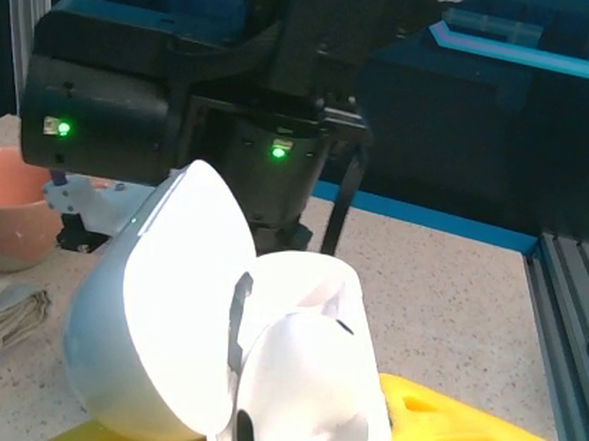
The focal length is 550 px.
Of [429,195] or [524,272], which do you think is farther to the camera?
[429,195]

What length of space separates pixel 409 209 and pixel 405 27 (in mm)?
534

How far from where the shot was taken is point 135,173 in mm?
218

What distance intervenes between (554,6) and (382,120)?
0.226 metres

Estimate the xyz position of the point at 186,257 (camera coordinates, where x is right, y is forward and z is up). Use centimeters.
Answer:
(-1.4, 7.2, -0.5)

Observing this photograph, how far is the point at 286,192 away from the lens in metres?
0.238

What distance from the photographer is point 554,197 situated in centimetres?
68.0

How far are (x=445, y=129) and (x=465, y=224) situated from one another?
0.418 ft

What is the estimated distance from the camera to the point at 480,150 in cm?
67.9

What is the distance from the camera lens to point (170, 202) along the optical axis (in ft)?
0.247

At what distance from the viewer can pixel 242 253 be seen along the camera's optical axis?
0.297ft

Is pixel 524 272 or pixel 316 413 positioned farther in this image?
pixel 524 272

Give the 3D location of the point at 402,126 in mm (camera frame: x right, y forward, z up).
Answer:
(136, 691, 118)

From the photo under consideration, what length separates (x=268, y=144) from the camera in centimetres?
22.1

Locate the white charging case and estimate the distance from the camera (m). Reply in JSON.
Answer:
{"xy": [303, 437], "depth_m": 0.064}

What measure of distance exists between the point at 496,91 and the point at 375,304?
1.016 ft

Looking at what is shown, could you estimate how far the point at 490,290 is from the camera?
566 millimetres

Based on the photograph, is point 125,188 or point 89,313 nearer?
point 89,313
